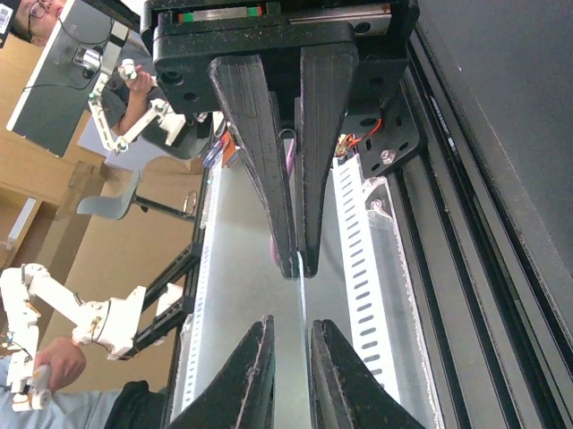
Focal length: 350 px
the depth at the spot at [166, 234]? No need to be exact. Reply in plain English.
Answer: 265 centimeters or so.
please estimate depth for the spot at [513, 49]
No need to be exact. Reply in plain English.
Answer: Depth: 28 centimeters.
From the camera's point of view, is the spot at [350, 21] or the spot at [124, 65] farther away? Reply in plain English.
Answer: The spot at [124, 65] is further away.
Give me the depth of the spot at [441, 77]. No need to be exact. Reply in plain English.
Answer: Its depth is about 34 centimeters.
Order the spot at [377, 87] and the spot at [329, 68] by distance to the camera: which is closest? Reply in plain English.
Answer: The nearer one is the spot at [329, 68].
